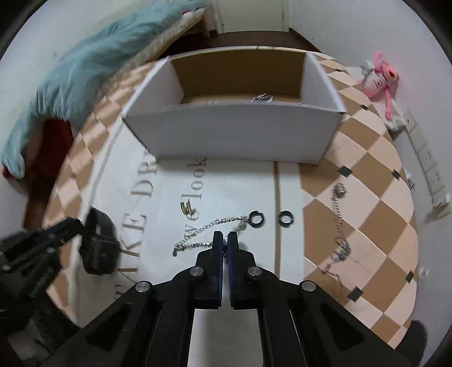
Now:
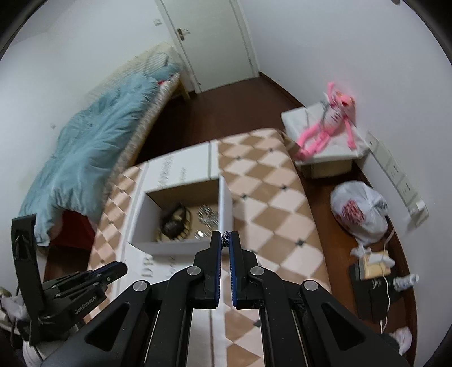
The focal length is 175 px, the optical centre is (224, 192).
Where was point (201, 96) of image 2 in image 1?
[222, 37]
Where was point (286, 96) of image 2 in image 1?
hidden
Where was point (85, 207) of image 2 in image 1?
[69, 108]
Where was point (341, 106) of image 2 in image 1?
[387, 74]
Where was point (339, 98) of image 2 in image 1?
[386, 67]
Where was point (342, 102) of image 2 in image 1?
[389, 72]
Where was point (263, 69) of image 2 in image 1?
[294, 26]
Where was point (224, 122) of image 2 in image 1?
hidden
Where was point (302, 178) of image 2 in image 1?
hidden
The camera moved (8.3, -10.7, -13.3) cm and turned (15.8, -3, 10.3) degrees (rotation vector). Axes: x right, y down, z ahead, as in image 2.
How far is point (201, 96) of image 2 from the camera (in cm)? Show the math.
Same point in image 1: (222, 37)
Lens distortion: too large to triangulate
Depth by eye: about 210.1 cm
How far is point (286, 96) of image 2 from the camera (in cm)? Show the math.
Same point in image 1: hidden, so can't triangulate
Depth by eye: about 148.1 cm
